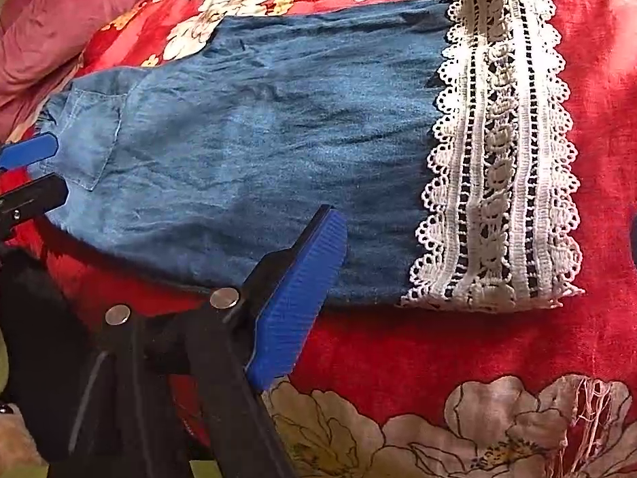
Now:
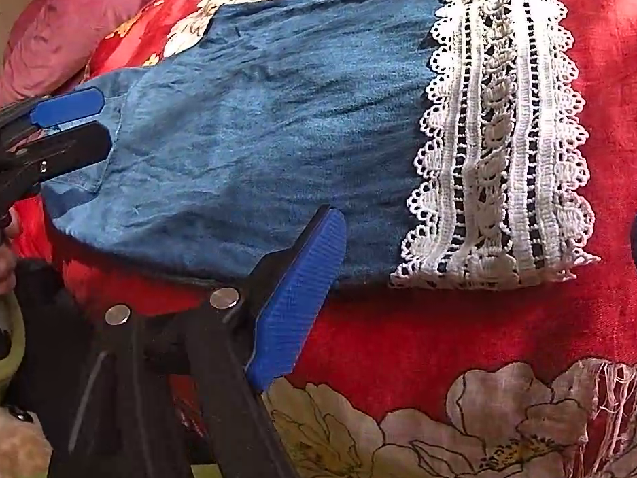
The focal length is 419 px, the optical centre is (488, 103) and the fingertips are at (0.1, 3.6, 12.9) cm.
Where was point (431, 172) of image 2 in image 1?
[437, 206]
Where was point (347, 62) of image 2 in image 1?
[357, 93]
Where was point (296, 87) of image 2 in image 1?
[306, 112]
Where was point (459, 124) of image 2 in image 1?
[463, 164]
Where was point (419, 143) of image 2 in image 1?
[426, 178]
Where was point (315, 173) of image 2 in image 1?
[325, 198]
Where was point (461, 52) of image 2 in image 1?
[466, 94]
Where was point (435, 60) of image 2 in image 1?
[441, 100]
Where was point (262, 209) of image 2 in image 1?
[272, 227]
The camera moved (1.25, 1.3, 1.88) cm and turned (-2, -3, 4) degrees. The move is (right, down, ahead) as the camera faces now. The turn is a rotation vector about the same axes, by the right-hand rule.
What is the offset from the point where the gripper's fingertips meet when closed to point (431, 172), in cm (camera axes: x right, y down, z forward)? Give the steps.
Match in image 1: (437, 206)
Lens distortion: small
Without the rotation = (437, 206) rotated by (2, 3, -4) degrees = (466, 193)
Shift in x = 466 - 431 = 35 px
Pixels from centre = 466 - 488 = -22 px
Depth = (focal length * move right - pixels from centre * move ahead) / shift = (419 * 1.25 - (-22) * 1.88) / 35 = (523.75 - (-41.36)) / 35 = 565.11 / 35 = 16.1 cm
Right of the camera = (x - centre x) * depth / focal length = (431 - 488) * 16.1 / 419 = -2.2 cm
Down from the camera = (y - centre y) * depth / focal length = (172 - 103) * 16.1 / 419 = 2.7 cm
From the fingertips = (right, down, depth) - fingertips = (-2.2, 2.7, 16.1) - (0.1, 3.6, 12.9) = (-2.3, -0.9, 3.2) cm
Between the fingers? no
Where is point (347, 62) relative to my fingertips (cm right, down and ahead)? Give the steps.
Match in image 1: (357, 93)
Lens distortion: small
Without the rotation = (357, 93) rotated by (2, 3, -4) degrees = (380, 87)
Shift in x = 380 - 347 = 33 px
Pixels from centre = 380 - 488 = -108 px
Depth = (focal length * move right - pixels from centre * move ahead) / shift = (419 * 1.25 - (-108) * 1.88) / 33 = (523.75 - (-203.04)) / 33 = 726.79 / 33 = 22.0 cm
Right of the camera ~ -7.7 cm
Down from the camera ~ -2.2 cm
From the fingertips = (right, down, depth) - fingertips = (-7.7, -2.2, 22.0) - (0.1, 3.6, 12.9) = (-7.8, -5.8, 9.1) cm
Between the fingers? no
